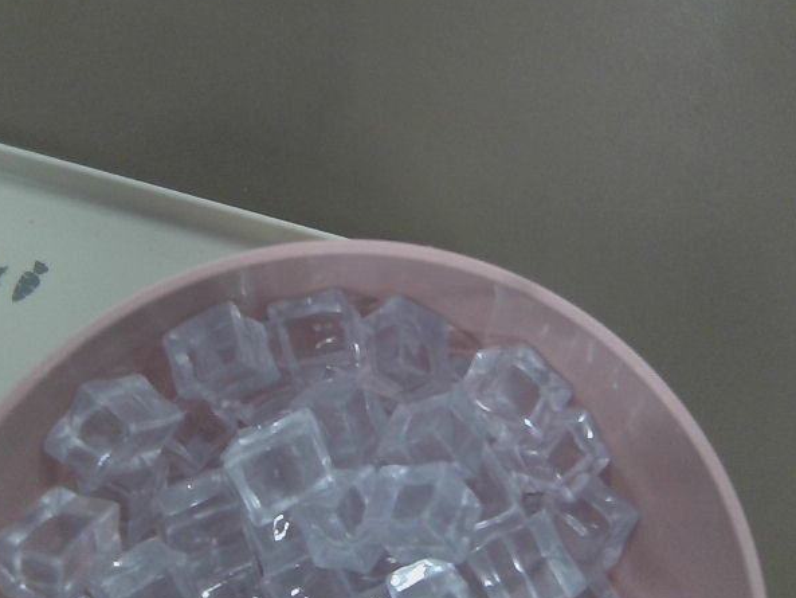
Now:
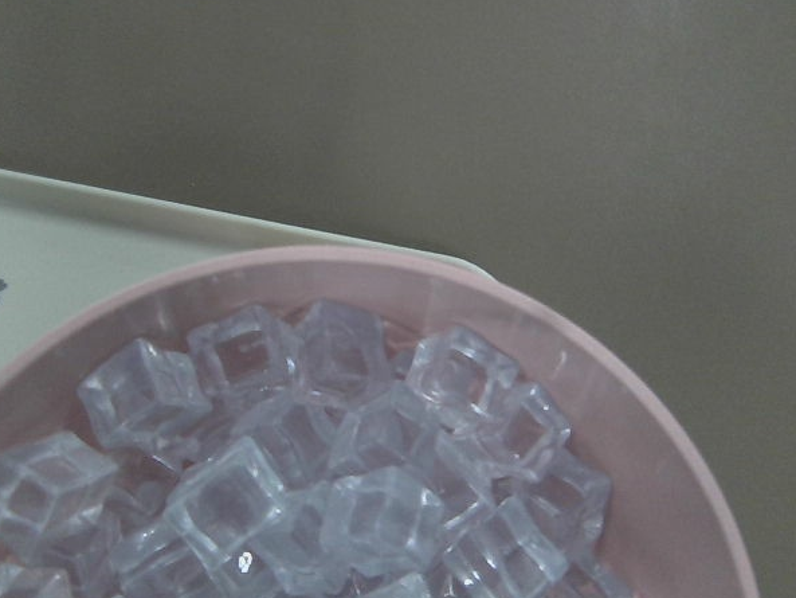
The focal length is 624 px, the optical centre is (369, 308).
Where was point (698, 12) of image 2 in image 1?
[730, 25]
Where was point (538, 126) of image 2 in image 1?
[568, 132]
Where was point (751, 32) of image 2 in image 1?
[780, 47]
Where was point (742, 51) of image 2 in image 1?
[771, 65]
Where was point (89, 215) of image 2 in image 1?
[128, 202]
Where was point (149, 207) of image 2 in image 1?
[188, 197]
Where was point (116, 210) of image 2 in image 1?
[155, 198]
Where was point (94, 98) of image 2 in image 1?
[135, 86]
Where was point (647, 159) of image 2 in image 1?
[672, 168]
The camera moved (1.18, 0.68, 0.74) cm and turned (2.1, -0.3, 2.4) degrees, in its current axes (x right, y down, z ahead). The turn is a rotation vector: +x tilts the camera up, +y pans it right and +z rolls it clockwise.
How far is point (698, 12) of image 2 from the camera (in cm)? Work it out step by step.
In image 1: (730, 25)
Lens distortion: small
With the camera's turn undone = (730, 25) rotated by (-2.1, 0.3, -2.4) degrees = (717, 37)
Shift in y = 37 - 12 = 25 px
Pixels from centre = 37 - 308 = -271 px
Depth = (focal length · move down - pixels from centre · move ahead) / shift = (624 · 0.68 - (-271) · 0.74) / 25 = (424.32 - (-200.54)) / 25 = 624.86 / 25 = 25.0 cm
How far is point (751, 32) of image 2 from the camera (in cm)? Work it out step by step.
In image 1: (780, 47)
Lens distortion: small
With the camera's turn undone = (780, 47) rotated by (-2.1, 0.3, -2.4) degrees = (768, 56)
Shift in y = 56 - 32 = 24 px
Pixels from centre = 56 - 308 = -252 px
Depth = (focal length · move down - pixels from centre · move ahead) / shift = (624 · 0.68 - (-252) · 0.74) / 24 = (424.32 - (-186.48)) / 24 = 610.8 / 24 = 25.4 cm
